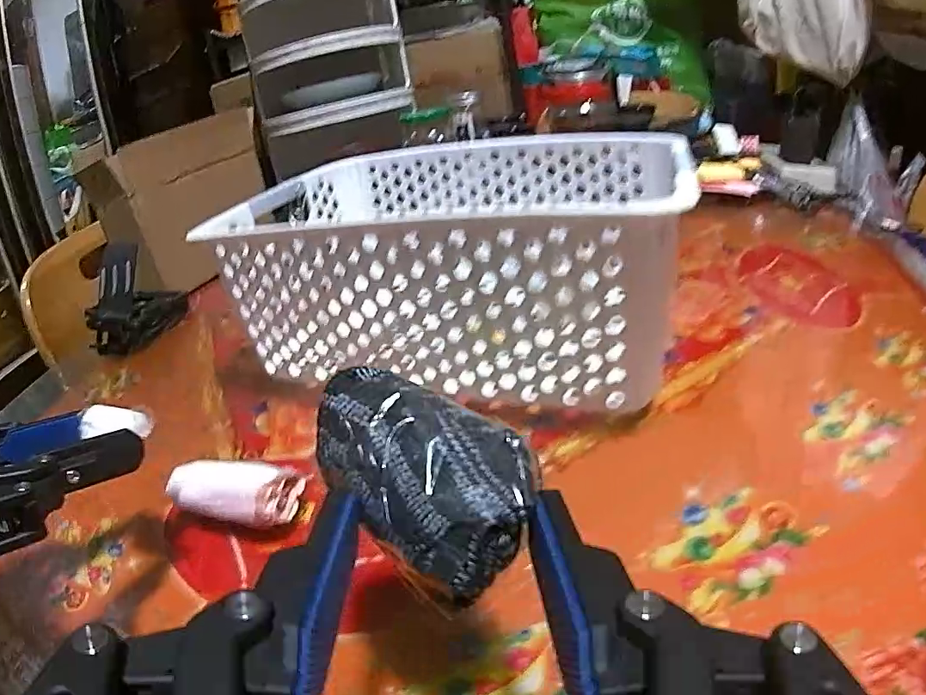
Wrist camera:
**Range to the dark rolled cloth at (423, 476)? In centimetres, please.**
11.6 cm.

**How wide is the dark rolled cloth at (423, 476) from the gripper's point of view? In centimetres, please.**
4.0 cm.

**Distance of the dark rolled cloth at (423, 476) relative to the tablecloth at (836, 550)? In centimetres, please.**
19.7 cm.

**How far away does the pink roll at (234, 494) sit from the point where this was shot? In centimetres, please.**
23.6 cm.

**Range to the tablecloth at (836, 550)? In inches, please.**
6.9 in.

